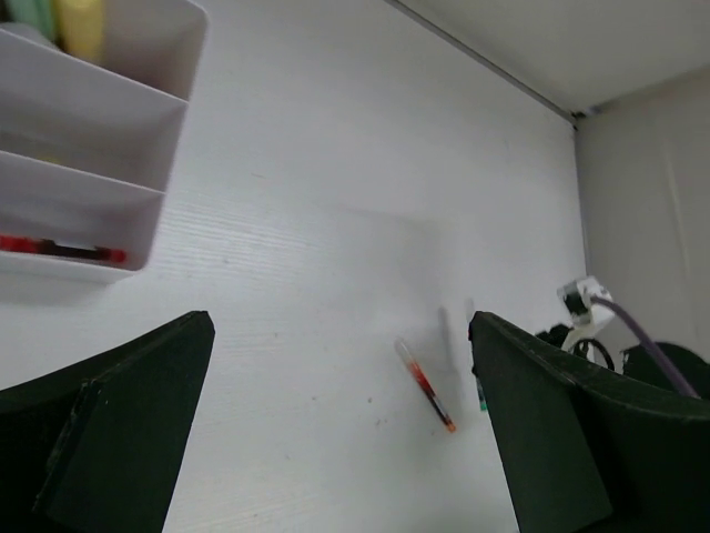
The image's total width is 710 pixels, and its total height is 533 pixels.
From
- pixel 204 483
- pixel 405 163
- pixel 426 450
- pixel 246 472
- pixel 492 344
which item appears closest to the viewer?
pixel 492 344

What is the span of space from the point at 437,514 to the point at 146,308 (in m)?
0.398

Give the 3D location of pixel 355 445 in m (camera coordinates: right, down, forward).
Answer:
(-0.003, 0.175, 0.438)

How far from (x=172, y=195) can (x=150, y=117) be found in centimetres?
9.6

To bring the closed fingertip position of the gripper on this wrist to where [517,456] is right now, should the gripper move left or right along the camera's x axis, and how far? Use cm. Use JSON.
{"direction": "right", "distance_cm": 4.6}

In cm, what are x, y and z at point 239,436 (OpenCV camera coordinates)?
(-10.0, 13.8, 36.2)

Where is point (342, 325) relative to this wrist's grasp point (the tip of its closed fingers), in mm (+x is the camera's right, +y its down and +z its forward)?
(-11, 38, 297)

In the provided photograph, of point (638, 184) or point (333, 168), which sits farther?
point (638, 184)

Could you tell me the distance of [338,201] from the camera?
18.25 inches

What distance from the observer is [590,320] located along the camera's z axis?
1.311 ft

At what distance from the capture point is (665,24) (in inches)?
25.14

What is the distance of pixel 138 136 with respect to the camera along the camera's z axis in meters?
0.288

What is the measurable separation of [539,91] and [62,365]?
859 millimetres

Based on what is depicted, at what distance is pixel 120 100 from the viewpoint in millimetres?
249

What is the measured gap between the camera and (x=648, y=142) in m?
0.853

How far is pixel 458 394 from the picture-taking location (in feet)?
1.807

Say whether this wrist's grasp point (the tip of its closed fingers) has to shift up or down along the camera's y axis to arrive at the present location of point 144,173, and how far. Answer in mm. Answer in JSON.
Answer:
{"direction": "up", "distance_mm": 86}

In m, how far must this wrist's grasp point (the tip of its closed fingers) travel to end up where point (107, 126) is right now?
0.230

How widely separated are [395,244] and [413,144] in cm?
14.0

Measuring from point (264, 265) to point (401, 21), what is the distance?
0.394 meters

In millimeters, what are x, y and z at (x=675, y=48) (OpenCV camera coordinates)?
(509, -360, 691)

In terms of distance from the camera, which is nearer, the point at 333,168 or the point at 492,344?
the point at 492,344

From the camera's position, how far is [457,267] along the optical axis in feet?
1.906

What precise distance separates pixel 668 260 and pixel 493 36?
1.734 feet

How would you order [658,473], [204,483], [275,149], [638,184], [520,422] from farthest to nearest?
[638,184], [275,149], [204,483], [520,422], [658,473]

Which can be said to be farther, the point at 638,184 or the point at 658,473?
the point at 638,184

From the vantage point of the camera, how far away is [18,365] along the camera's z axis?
275mm
